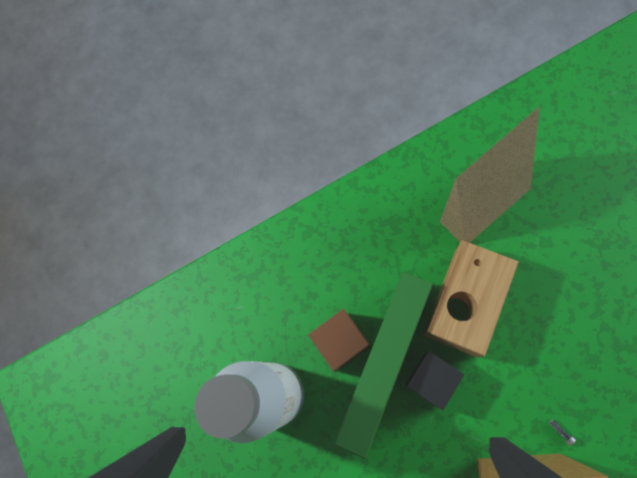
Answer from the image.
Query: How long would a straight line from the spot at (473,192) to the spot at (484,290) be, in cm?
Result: approximately 6.5 centimeters
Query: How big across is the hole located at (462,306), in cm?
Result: approximately 2.0 centimeters
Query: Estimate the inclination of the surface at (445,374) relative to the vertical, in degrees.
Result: approximately 90 degrees
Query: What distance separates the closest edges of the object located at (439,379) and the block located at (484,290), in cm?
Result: approximately 1.1 centimeters
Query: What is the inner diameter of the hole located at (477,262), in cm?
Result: approximately 0.5 centimeters
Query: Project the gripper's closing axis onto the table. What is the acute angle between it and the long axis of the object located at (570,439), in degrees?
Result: approximately 45 degrees
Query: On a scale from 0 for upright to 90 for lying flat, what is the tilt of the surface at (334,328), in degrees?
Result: approximately 90 degrees
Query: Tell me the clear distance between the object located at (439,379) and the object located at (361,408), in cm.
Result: approximately 0.8 centimeters
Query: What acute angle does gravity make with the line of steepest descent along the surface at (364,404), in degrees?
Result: approximately 90 degrees
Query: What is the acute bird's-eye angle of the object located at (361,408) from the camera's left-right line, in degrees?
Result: approximately 66 degrees
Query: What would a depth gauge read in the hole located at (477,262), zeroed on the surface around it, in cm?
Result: approximately 0.3 centimeters
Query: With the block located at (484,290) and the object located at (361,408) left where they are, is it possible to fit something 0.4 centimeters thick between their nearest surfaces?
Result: yep
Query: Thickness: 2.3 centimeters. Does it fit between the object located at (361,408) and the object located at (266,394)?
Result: yep
